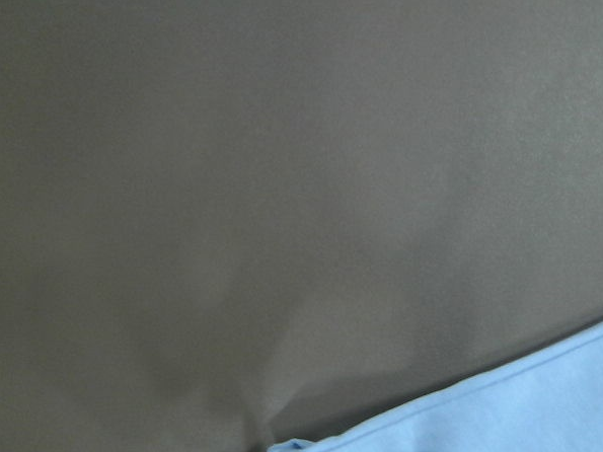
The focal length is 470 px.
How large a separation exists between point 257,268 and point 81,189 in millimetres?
62

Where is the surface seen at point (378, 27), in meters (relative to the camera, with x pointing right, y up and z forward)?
(0.026, 0.067, 0.160)

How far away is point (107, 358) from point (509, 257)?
139 mm

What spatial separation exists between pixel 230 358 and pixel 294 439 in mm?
35

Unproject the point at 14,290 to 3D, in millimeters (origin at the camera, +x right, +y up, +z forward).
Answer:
(-91, -20, 150)

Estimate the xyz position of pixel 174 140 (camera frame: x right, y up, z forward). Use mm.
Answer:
(-41, 28, 154)

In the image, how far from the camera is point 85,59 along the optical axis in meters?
0.152

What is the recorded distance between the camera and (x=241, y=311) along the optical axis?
0.156 metres

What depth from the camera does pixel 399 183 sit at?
160mm

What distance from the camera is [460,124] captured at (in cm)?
16.2

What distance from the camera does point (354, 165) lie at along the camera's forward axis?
0.521 ft

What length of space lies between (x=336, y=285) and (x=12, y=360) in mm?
107

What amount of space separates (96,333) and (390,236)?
3.99 inches

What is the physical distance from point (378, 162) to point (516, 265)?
6.0 centimetres

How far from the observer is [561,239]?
16.5 centimetres

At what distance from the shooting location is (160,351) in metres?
0.154

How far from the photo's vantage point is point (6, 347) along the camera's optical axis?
5.91 inches

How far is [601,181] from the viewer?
166 millimetres
